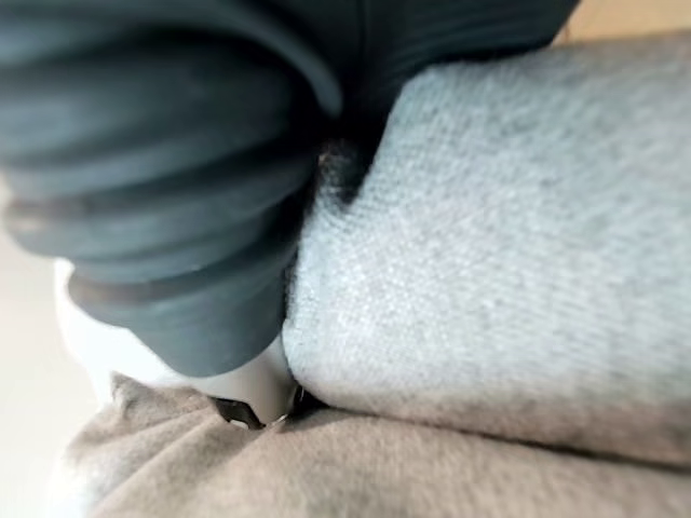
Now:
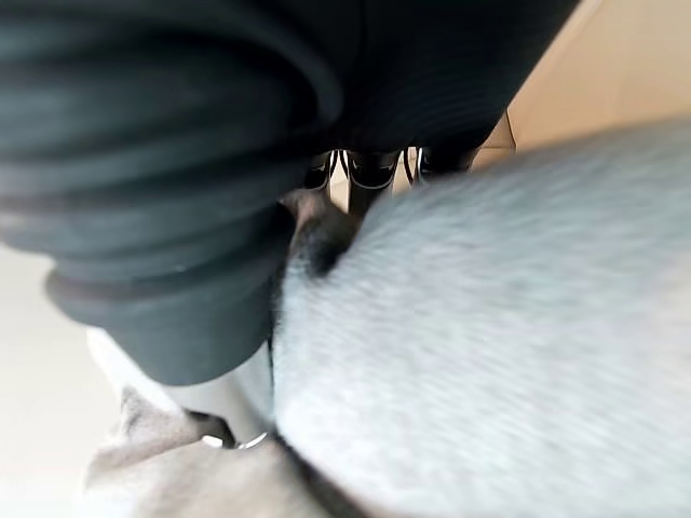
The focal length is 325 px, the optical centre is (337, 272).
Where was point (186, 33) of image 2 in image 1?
on the gripper
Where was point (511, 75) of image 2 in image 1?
on the gripper
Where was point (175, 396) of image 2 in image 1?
on the gripper
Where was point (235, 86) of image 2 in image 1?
on the gripper
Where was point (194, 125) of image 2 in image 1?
on the gripper
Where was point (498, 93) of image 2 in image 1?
on the gripper
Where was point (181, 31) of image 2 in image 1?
on the gripper
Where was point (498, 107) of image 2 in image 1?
on the gripper
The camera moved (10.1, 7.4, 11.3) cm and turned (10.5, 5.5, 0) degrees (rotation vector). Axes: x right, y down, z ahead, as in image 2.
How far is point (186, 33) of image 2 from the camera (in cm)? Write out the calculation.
Same point in image 1: it moves with the camera, so can't triangulate
Depth by eye ≈ 3.3 cm
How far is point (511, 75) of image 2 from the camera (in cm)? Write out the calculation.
Same point in image 1: it moves with the camera, so can't triangulate
Depth by eye ≈ 5.5 cm
